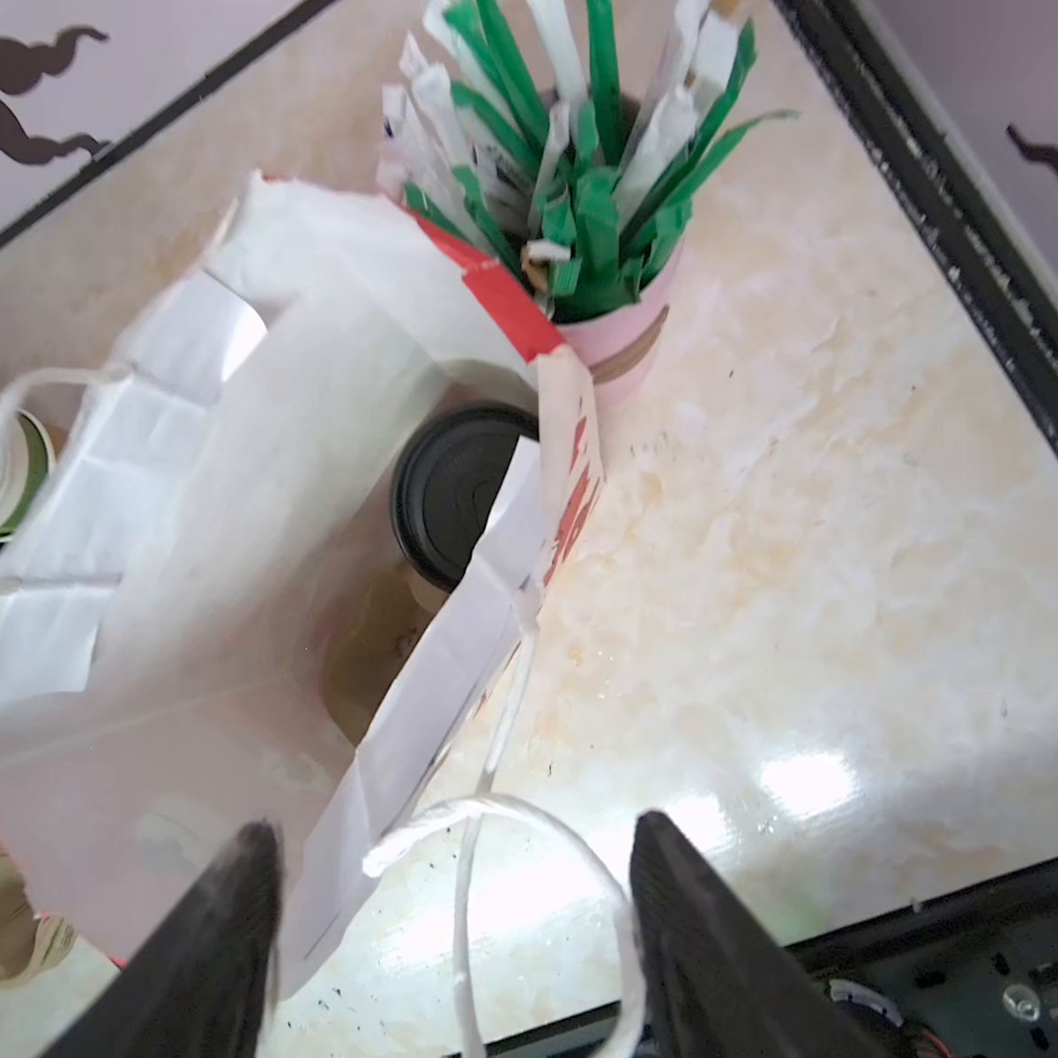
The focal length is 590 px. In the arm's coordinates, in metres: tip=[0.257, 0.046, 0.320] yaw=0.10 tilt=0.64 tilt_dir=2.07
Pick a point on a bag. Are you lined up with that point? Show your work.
Bag: pixel (190, 563)
Where the gripper would land, going straight down: (583, 636)
Error right in the image ≈ -0.155 m
Error up in the image ≈ 0.045 m
Image right, in the arm's axes = (cos(yaw), sin(yaw)) = (cos(0.10), sin(0.10)) = (0.995, 0.100)
Image up, in the arm's axes = (-sin(yaw), cos(yaw)) = (-0.100, 0.995)
Move = error right × image right + error up × image up = -0.155 × (0.995, 0.100) + 0.045 × (-0.100, 0.995) = (-0.159, 0.029) m
New position = tip + move = (0.257, 0.046) + (-0.159, 0.029) = (0.098, 0.075) m
Distance to move = √((-0.159)² + 0.029²) = 0.162 m
Lined up (within 0.02 m)? 0.162 ≥ 0.02, so no
